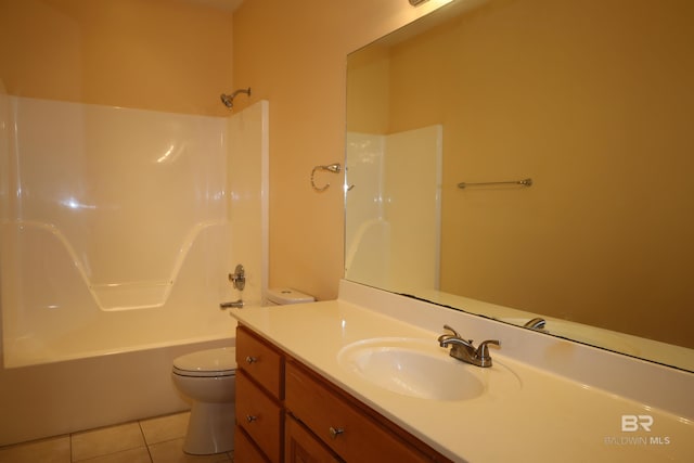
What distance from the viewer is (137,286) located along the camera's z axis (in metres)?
3.07

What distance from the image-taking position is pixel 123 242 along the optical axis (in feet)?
9.96

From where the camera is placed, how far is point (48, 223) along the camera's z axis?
2.79 metres

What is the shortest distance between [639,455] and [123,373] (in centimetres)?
241

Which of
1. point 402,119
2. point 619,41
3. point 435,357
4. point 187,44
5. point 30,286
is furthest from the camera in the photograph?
point 187,44

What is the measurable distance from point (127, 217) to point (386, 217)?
2.10 metres

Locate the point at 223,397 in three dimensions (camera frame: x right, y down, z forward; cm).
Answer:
(-59, 79, 206)

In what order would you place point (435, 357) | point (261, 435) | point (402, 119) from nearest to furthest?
point (435, 357) → point (261, 435) → point (402, 119)

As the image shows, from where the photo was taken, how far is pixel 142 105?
3.08m

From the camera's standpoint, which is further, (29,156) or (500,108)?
(29,156)

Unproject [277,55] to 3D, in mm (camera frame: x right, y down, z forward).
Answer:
(-426, -1070, 2623)

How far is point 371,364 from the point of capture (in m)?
1.29

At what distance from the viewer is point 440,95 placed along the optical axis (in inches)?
63.1

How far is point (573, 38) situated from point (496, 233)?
0.59 m

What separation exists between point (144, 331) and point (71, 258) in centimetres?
67

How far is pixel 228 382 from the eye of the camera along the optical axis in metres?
2.04

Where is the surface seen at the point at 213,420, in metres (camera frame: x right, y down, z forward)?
(-0.66, 0.94, 2.14)

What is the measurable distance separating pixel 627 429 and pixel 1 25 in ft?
11.8

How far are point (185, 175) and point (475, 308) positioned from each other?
2.58 metres

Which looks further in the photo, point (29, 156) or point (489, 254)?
point (29, 156)

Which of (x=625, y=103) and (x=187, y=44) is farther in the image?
(x=187, y=44)

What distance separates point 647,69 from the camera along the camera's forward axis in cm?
98

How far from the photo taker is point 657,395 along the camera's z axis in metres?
0.91
